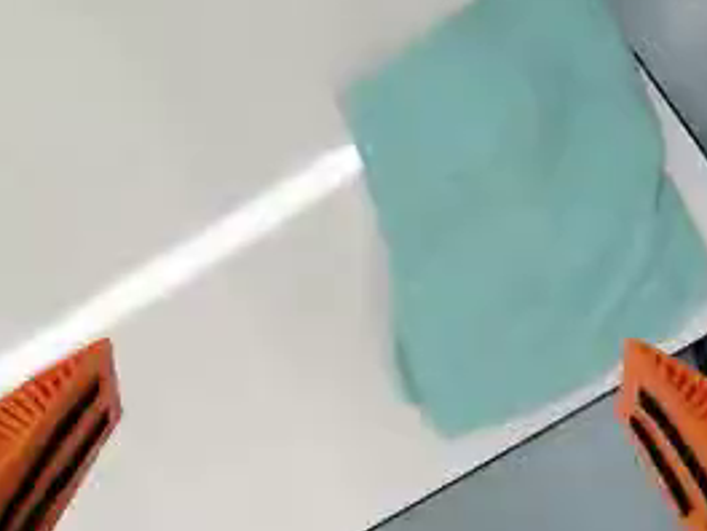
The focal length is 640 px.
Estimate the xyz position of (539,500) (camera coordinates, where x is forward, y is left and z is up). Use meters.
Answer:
(1.148, -0.325, -0.405)

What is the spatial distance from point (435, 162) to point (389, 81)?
0.057m

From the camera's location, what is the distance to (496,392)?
1.235 ft

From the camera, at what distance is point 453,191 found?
1.206ft

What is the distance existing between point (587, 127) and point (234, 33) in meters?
0.232

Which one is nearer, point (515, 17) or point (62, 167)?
point (515, 17)

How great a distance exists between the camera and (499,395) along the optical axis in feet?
1.237

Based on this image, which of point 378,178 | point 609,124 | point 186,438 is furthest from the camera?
point 186,438

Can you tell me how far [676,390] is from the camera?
151mm

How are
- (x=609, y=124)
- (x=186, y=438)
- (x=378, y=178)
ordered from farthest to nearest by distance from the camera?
(x=186, y=438)
(x=378, y=178)
(x=609, y=124)

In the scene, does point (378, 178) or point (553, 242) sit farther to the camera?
point (378, 178)

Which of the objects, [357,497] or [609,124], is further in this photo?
[357,497]

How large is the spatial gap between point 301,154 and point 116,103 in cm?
13.4

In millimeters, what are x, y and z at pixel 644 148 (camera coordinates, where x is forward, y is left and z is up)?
(352, -163, 66)

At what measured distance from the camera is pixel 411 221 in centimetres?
37.9

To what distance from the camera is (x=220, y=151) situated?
1.366ft

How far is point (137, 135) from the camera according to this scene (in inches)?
16.72

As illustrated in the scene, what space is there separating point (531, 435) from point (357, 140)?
0.207m

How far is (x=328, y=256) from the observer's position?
40.7cm

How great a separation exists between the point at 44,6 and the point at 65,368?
37.3 cm

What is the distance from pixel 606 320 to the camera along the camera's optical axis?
0.362 metres

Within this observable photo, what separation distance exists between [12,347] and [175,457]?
136mm

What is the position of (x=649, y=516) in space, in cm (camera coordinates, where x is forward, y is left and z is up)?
(112.1, -50.5, -42.3)
